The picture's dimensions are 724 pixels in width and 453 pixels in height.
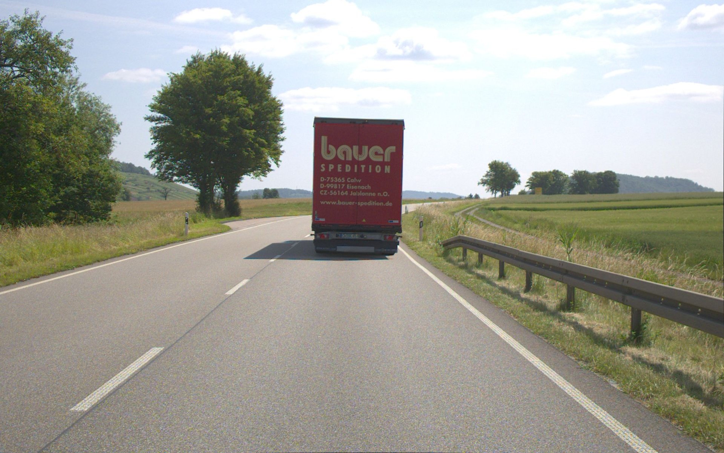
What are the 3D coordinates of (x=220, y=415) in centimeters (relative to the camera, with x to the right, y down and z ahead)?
(-99, 138, 926)

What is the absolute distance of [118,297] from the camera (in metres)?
20.3

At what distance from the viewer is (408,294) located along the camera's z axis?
21.8m

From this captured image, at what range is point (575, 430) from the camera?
892 cm

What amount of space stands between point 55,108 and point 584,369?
3640 cm

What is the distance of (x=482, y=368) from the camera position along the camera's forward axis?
12188mm

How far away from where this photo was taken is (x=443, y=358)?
12876 mm

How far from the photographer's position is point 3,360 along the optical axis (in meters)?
12.4

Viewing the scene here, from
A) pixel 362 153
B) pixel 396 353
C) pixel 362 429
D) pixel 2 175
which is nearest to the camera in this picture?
pixel 362 429

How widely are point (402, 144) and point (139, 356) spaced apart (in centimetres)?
2356

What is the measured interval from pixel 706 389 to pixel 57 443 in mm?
5087

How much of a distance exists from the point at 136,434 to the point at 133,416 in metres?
0.76

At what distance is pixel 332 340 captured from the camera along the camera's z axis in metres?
14.4

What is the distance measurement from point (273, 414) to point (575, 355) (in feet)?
15.9

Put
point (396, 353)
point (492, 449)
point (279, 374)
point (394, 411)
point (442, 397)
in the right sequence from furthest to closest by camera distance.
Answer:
point (396, 353) → point (279, 374) → point (442, 397) → point (394, 411) → point (492, 449)

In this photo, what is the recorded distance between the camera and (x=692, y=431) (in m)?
8.85

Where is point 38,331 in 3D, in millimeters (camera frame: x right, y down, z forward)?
(-3768, 1274, 15160)

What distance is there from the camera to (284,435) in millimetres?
8546

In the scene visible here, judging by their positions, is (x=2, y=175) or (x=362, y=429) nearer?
(x=362, y=429)

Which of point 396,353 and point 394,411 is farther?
point 396,353

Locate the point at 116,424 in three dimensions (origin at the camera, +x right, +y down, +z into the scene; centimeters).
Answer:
(-168, 139, 894)

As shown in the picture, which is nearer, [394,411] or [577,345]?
[394,411]

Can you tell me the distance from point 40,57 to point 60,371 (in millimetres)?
36496
